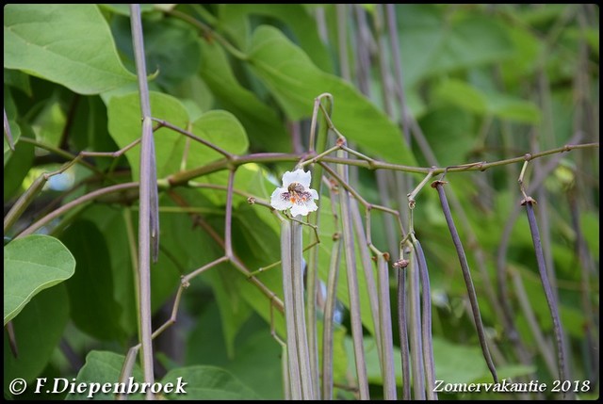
Query: How long would the long seed pod at (465, 277) be if I held it up to a ruler in millimetres?
Result: 142 millimeters.
Query: width of the white flower at (295, 194) in millimetres?
Result: 32 millimeters.
Query: How far off is the heart-shaped leaf at (33, 269) from the long seed pod at (465, 277) in millimetres?
Result: 346 millimeters.
